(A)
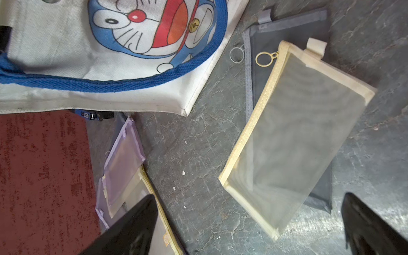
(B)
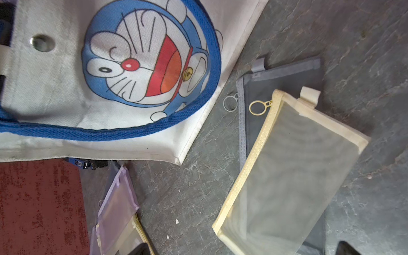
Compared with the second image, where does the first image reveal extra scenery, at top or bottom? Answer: bottom
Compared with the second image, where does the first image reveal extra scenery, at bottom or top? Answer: bottom
